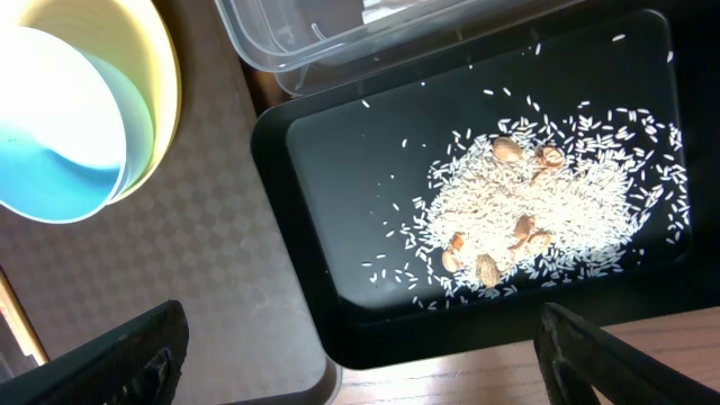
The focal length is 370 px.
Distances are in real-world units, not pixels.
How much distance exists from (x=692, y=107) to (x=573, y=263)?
118 millimetres

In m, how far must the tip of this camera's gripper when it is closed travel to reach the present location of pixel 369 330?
0.202

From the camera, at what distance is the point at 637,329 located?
0.266m

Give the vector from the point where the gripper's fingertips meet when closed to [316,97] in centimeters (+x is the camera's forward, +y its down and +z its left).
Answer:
(13.4, -10.0, 2.5)

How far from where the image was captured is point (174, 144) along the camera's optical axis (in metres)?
0.269

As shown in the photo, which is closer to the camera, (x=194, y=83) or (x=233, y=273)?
(x=194, y=83)

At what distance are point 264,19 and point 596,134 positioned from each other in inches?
8.94

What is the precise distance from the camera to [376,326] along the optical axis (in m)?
0.285

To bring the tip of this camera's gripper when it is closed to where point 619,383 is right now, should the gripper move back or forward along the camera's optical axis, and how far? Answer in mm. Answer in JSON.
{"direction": "back", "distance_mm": 29}

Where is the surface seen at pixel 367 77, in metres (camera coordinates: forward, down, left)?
(0.221, -0.075, -0.007)

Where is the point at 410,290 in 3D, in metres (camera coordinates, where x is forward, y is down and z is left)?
(0.276, 0.068, -0.040)

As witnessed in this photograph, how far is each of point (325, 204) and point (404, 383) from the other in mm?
165

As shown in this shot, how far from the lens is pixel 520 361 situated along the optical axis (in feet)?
0.932

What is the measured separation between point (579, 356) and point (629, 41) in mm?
224

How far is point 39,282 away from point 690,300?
48.7 centimetres

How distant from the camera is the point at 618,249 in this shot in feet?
0.818

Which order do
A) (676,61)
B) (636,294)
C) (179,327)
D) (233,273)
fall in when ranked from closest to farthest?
1. (179,327)
2. (676,61)
3. (636,294)
4. (233,273)

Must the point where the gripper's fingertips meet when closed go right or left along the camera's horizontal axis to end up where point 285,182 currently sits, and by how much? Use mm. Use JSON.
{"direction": "left", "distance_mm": 49}

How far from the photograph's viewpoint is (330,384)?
30.1 centimetres

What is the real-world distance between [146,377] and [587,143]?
261 millimetres

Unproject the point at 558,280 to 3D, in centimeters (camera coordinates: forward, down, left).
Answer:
(26.0, 5.7, -14.5)

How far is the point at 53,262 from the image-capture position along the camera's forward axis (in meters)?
0.308

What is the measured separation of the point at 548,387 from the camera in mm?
90

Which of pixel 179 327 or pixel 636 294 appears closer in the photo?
pixel 179 327

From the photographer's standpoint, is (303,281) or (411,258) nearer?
(303,281)

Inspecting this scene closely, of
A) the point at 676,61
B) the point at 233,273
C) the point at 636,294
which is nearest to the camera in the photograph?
the point at 676,61

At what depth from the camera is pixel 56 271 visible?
309mm
